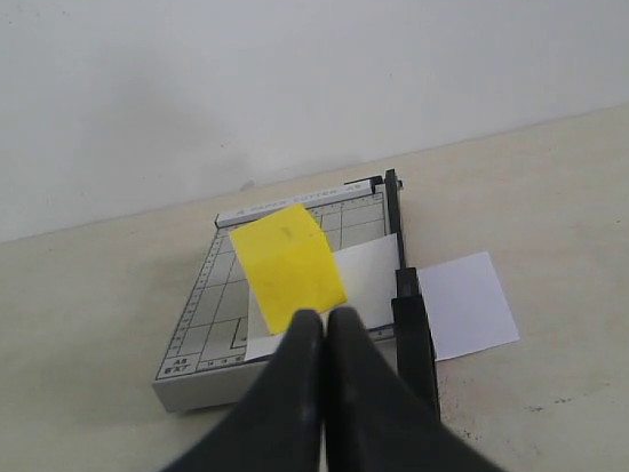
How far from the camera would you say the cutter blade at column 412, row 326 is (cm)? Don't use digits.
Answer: thirty-three centimetres
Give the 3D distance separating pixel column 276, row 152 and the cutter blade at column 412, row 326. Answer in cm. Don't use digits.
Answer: forty-two centimetres
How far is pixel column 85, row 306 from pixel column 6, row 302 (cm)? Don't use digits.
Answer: thirteen centimetres
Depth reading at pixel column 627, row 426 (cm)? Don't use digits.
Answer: thirty-one centimetres
